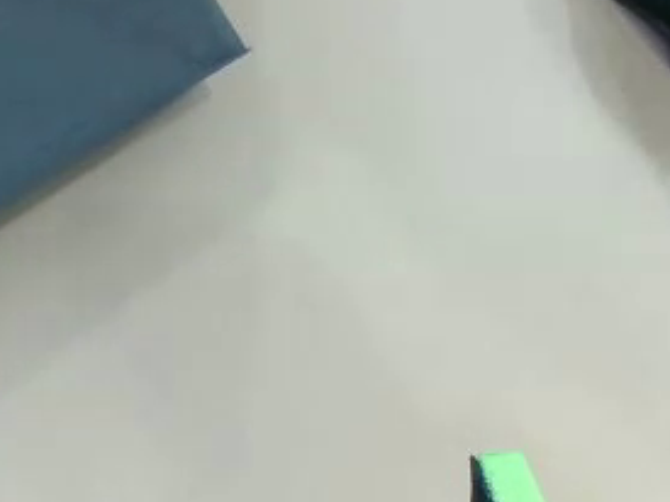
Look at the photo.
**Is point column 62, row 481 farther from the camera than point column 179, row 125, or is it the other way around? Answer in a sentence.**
Of point column 62, row 481 and point column 179, row 125, the more remote from the camera is point column 179, row 125.

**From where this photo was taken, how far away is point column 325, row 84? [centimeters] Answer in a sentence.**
From the lens, point column 325, row 84 is about 54 cm away.

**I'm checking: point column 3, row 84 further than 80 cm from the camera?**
no

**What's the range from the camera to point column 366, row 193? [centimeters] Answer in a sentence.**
From the lens, point column 366, row 193 is about 53 cm away.

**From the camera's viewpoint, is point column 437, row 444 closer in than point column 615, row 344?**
yes

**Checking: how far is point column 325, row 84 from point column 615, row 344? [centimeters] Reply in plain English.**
Straight-line distance, point column 325, row 84 to point column 615, row 344: 26 cm.

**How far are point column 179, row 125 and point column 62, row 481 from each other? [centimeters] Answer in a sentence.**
Point column 179, row 125 and point column 62, row 481 are 21 cm apart.

